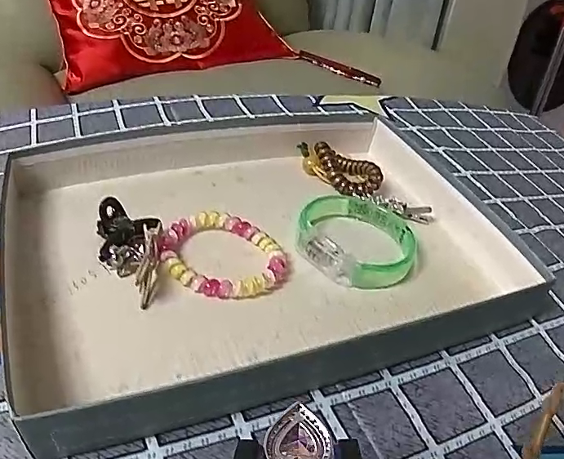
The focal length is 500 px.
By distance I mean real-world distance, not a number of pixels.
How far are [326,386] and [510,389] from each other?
0.339 ft

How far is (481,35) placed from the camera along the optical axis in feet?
3.77

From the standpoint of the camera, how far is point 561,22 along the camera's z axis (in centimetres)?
132.4

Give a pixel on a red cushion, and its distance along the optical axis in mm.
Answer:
(156,5), 818 mm

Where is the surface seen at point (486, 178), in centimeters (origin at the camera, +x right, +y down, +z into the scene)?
(18.6, -5.2, 43.7)

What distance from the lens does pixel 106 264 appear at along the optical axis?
0.27 m

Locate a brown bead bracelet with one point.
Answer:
[344, 168]

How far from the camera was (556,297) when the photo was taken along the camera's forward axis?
31.2 cm

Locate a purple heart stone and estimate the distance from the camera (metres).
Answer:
[296, 450], 0.122 metres

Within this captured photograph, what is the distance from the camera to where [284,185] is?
0.36m

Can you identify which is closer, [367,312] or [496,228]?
[367,312]

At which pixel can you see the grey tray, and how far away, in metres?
(290,386), 0.212 metres

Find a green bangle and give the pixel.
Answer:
(360, 250)

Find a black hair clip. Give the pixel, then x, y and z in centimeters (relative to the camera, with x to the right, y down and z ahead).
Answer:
(123,242), at (-8.6, 0.5, 26.7)

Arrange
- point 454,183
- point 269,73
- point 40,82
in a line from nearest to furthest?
1. point 454,183
2. point 40,82
3. point 269,73

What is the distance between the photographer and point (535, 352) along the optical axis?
10.41 inches

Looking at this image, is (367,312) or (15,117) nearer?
(367,312)

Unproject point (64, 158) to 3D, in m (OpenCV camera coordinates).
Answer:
(-0.147, -0.053, 0.321)

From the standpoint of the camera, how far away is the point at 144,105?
0.46 m

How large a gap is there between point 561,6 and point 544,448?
1.55 m

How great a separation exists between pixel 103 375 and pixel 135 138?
18.1 cm

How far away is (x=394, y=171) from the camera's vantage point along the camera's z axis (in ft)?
1.31

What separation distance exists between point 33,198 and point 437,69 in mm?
788
